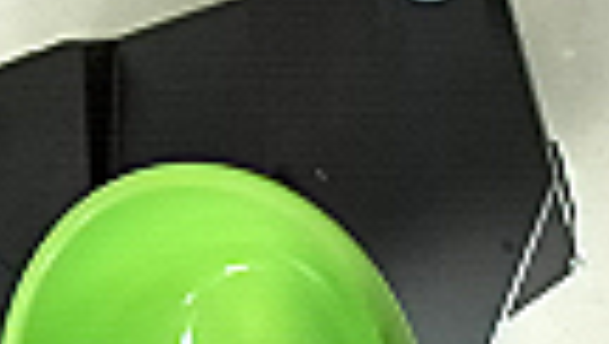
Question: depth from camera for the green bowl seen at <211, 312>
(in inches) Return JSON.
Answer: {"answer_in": 6.8}

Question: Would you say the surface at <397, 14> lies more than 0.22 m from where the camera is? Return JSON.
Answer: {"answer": true}

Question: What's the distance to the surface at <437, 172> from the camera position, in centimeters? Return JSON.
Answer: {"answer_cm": 40.0}

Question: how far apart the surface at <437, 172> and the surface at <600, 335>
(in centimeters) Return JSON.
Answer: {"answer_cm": 38.4}

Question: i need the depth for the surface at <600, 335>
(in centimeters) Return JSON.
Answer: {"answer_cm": 61.0}

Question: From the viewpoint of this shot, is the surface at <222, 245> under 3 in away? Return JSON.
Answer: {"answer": false}

